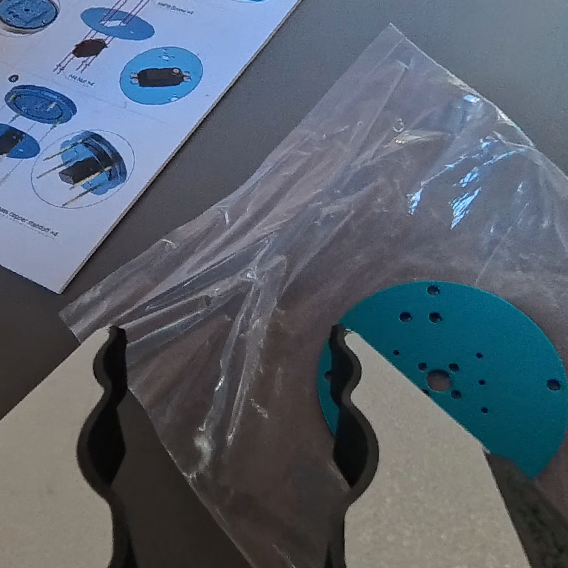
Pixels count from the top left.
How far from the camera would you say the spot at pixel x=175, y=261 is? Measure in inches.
8.4 inches
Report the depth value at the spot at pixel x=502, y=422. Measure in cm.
17.6 centimeters
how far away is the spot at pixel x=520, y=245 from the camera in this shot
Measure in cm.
21.5 centimeters
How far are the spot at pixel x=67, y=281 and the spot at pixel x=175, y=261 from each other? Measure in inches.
1.7 inches
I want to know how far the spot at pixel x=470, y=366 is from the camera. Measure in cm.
18.8 centimeters
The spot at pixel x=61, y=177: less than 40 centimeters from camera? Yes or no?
yes
